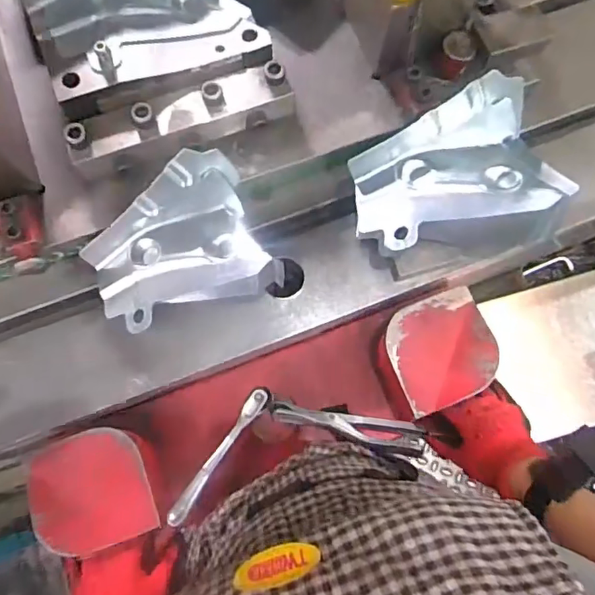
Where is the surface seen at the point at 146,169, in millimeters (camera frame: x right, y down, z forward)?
(-169, -144, 588)

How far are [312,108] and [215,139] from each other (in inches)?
5.12

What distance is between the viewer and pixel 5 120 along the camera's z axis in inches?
24.77

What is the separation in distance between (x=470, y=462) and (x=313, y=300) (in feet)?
0.800

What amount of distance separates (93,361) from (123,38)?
0.362 m

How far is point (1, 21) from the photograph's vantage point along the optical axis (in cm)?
65.7

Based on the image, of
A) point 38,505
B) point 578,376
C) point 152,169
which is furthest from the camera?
point 578,376

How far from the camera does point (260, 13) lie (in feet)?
2.154

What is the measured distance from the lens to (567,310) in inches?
34.17

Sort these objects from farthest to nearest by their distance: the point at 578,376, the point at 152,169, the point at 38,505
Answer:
the point at 578,376
the point at 152,169
the point at 38,505

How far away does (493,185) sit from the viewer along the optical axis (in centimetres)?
55.1

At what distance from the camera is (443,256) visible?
625 millimetres

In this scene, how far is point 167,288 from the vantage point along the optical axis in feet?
1.842

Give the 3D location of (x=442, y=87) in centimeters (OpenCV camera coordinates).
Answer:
(17.1, -24.8, 62.0)

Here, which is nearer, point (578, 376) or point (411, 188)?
point (411, 188)

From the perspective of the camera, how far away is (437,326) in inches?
23.43

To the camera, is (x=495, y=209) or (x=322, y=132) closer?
(x=495, y=209)

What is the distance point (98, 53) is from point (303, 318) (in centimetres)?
36.6

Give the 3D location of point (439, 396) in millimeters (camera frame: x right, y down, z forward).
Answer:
(153, 106, 565)

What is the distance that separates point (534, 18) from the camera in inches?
24.12

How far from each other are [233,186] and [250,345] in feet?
0.611

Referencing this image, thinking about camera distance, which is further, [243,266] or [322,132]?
[322,132]

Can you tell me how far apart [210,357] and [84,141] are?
277 mm
